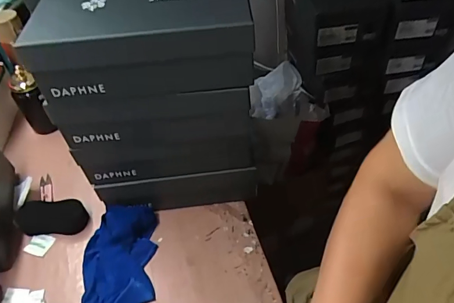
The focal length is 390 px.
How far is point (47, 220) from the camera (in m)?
0.75
